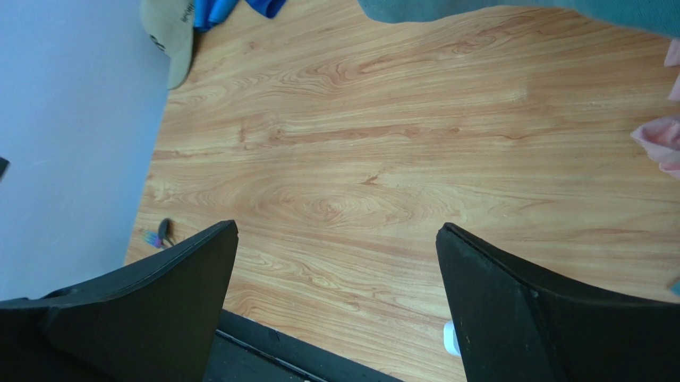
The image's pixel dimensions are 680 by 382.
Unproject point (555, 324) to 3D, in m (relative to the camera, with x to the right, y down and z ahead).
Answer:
(0.044, 0.027, 0.067)

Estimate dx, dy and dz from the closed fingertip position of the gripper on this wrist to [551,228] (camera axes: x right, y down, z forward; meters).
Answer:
(0.183, 0.016, 0.138)

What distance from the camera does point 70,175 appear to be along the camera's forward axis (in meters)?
0.71

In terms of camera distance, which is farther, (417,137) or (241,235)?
(241,235)

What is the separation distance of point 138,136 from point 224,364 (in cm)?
58.3

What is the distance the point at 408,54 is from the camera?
419mm

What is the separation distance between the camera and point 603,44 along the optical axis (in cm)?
29.6

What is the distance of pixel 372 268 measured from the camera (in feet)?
1.25

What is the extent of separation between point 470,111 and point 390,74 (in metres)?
0.12

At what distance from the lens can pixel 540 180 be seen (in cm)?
30.1

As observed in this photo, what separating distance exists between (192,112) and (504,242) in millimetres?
644

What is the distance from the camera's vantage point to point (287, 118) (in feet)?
1.73

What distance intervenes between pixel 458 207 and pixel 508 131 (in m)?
0.09

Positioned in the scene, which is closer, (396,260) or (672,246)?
(672,246)

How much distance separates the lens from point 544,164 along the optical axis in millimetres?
302

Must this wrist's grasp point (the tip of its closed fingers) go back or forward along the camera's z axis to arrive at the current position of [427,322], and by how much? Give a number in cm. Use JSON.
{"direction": "forward", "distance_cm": 18.0}

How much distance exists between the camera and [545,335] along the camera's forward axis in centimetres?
7.0

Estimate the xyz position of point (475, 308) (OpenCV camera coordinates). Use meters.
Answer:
(0.044, 0.037, 0.106)

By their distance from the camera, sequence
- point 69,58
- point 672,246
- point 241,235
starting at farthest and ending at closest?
point 69,58
point 241,235
point 672,246

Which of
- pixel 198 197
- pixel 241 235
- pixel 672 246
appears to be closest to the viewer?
pixel 672 246

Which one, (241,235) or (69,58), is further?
(69,58)

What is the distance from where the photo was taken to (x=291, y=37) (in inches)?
22.46

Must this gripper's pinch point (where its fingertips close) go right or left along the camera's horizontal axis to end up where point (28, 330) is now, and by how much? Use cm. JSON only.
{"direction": "left", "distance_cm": 4.6}

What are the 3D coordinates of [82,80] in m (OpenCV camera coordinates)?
(-0.537, -0.232, 0.719)

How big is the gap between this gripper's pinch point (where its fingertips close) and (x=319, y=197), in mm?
302

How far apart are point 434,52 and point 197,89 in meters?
0.53

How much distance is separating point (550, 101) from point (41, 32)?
0.89 metres
